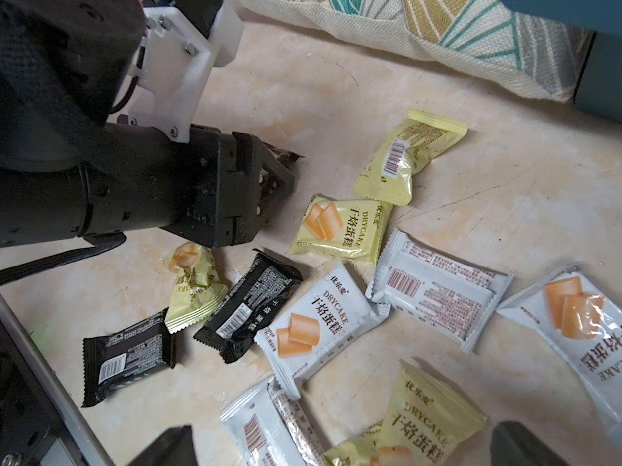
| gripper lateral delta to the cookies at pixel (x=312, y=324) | Left by 0.7 in. |
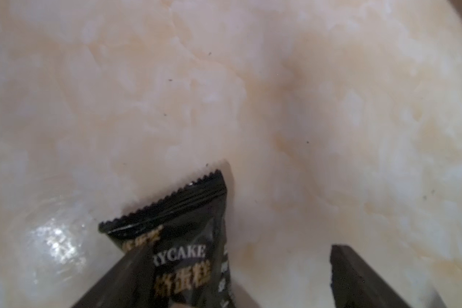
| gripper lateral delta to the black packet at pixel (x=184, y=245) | Left by 0.9 in. |
